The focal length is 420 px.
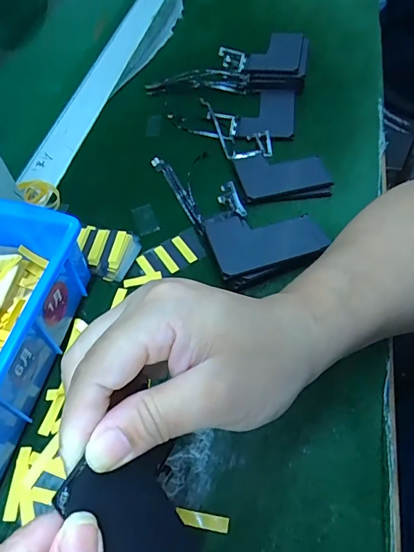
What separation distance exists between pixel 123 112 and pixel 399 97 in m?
0.64

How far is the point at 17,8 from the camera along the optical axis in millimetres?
1441

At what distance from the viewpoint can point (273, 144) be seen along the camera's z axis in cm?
41.6

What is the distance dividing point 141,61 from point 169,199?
248 mm

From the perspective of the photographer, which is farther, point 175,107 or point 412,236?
point 175,107

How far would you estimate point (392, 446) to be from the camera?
247mm

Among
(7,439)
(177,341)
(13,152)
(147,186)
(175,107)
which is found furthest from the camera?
(13,152)

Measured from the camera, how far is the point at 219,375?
153mm

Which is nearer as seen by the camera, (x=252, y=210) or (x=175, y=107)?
(x=252, y=210)

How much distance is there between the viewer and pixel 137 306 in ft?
0.53

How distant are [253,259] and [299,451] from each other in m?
0.13

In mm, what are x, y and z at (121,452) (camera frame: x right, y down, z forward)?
(-31, 64, 153)

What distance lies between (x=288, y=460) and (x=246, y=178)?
23.5 centimetres

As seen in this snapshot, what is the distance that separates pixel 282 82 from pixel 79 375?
0.41m

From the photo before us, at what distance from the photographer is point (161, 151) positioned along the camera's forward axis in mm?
419

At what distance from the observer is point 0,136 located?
1841mm

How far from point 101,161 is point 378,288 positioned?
0.31m

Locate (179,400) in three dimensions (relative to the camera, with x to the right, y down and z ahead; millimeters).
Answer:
(-10, 45, 153)

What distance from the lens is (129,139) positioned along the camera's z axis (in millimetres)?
437

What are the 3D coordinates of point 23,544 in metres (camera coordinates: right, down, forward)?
(-0.059, 0.086, 0.135)

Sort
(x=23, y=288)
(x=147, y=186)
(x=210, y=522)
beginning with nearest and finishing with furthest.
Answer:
(x=210, y=522)
(x=23, y=288)
(x=147, y=186)

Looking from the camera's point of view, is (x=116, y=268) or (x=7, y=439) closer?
(x=7, y=439)

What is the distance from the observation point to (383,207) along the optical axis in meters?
0.27
